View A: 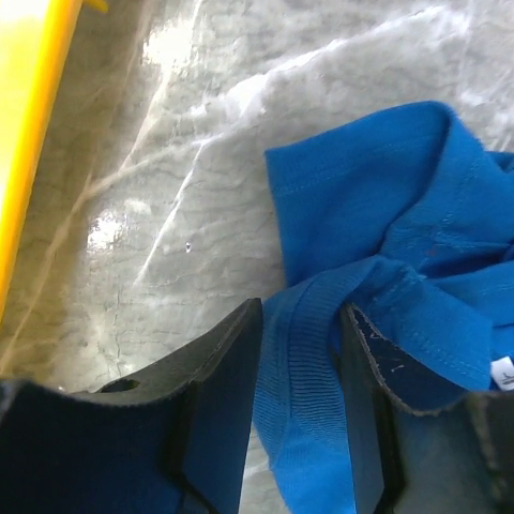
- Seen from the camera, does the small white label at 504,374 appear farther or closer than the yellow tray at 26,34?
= farther
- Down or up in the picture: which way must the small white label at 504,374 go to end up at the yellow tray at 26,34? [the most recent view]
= up
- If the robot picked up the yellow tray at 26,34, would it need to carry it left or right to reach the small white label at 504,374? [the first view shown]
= right
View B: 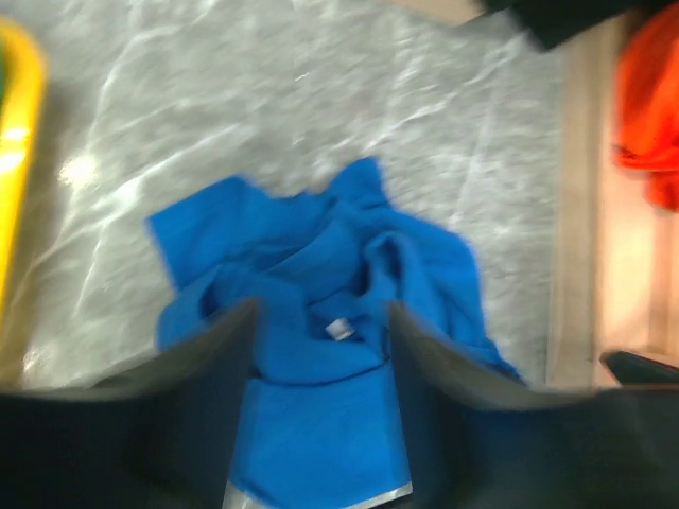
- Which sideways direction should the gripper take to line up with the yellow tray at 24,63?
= left
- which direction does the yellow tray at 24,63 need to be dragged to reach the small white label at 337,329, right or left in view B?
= right
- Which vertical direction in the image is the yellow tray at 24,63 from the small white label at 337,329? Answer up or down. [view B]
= up
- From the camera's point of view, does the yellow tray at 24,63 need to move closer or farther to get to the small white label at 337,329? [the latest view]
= farther
